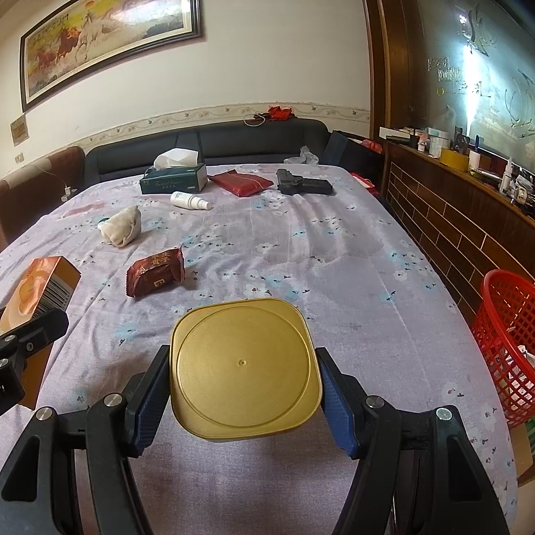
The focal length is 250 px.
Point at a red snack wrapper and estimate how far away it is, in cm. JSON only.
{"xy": [149, 273], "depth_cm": 25.8}
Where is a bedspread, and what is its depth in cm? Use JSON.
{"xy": [371, 298], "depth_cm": 23.9}
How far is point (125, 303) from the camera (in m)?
0.26
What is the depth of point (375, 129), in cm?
115.5
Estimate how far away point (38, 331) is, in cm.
10.6
